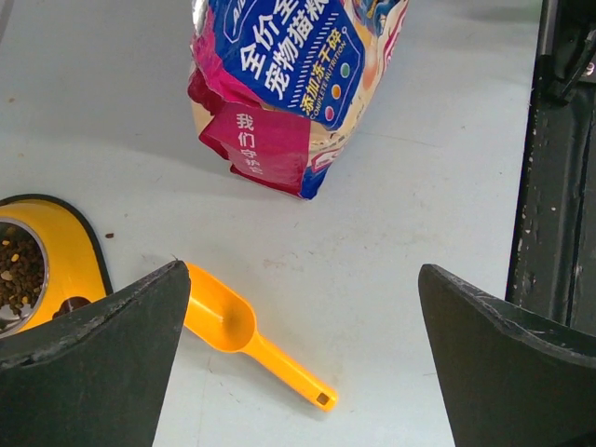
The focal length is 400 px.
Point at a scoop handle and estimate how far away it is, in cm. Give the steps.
Location: (272, 358)
Edges: (250, 341), (334, 405)
Size in pixels = √((334 - 250)² + (405 - 341)²) = 106 px
True size ≈ 11.1 cm
Distance from the camera = focal length · true size / size in pixels = 400 · 11.1 / 106 = 41.9 cm
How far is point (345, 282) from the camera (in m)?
0.457
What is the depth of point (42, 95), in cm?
53.4
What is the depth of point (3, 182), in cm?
51.9
